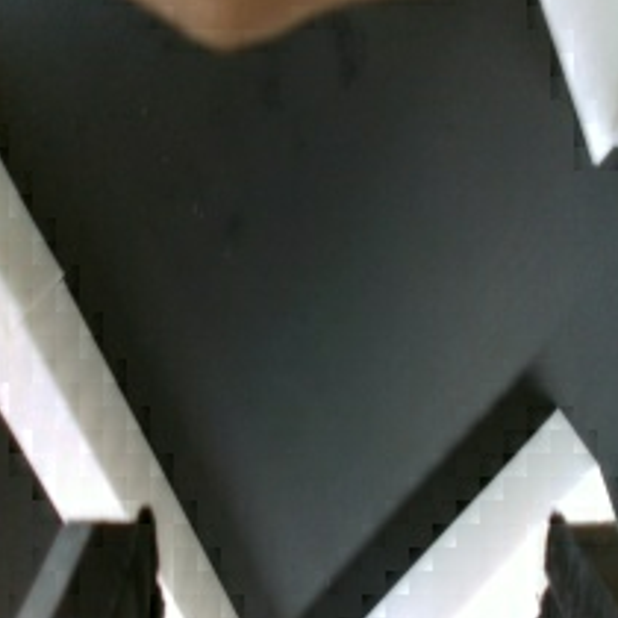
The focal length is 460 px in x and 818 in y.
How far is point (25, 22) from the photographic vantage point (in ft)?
0.573

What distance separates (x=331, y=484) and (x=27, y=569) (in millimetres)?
139

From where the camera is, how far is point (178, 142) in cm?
18.4

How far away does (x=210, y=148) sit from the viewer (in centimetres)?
18.4

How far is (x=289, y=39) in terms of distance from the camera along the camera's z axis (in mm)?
178

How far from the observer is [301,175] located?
18.7 centimetres

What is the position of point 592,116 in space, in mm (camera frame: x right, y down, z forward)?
(113, -43, 183)

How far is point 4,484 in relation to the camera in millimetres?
206

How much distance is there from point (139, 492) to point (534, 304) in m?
0.171

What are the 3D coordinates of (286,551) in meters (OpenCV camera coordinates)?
(-0.010, 0.063, 0.216)

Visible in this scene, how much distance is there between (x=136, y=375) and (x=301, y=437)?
7.2cm

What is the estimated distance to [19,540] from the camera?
21.1 cm

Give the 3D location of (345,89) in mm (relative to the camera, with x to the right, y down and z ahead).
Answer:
(14, -48, 182)

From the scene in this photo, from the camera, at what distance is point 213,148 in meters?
0.184

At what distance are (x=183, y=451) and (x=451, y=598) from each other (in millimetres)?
120

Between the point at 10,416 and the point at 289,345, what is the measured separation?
0.342 ft

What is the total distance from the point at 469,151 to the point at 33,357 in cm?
16.9

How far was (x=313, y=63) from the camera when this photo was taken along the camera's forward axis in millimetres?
180
